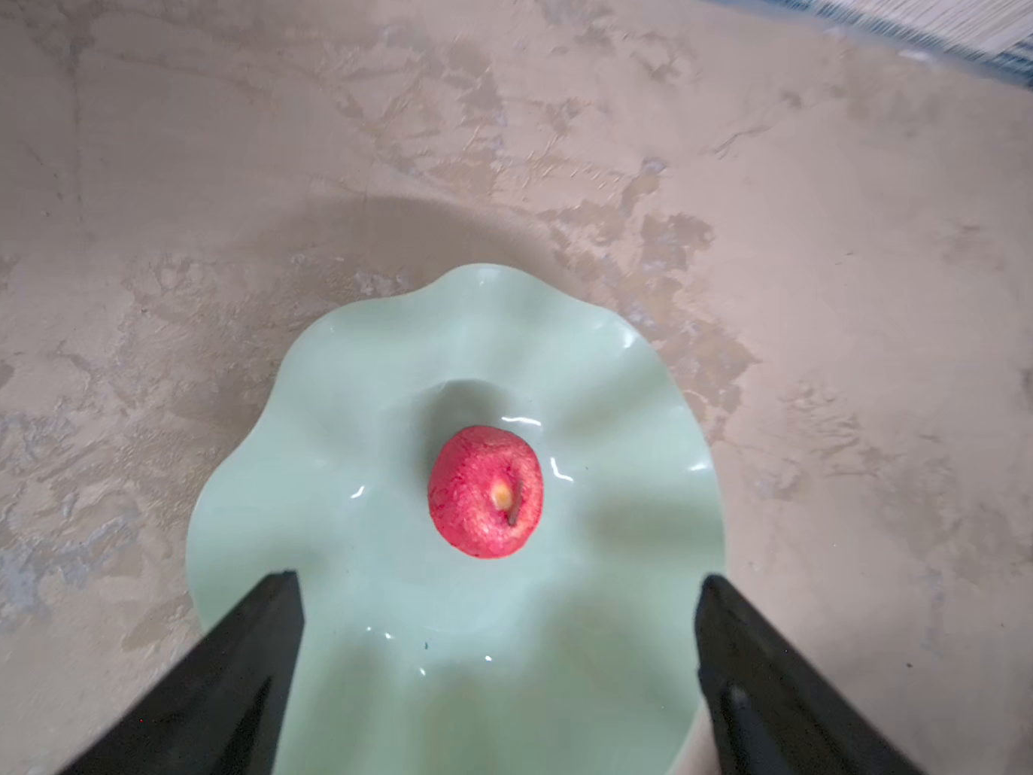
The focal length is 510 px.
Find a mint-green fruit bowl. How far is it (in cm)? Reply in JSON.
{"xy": [514, 667], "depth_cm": 25.0}
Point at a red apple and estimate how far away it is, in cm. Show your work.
Position in the image: (484, 489)
Opposite edges: (429, 492), (542, 492)
Size in the image = 542 - 429 = 113 px
Real size ~ 5.1 cm
Distance from the camera = focal length * real size / size in the image = 510 * 5.1 / 113 = 23.0 cm
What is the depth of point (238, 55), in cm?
27.7
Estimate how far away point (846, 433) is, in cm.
36.6
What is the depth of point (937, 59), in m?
0.501
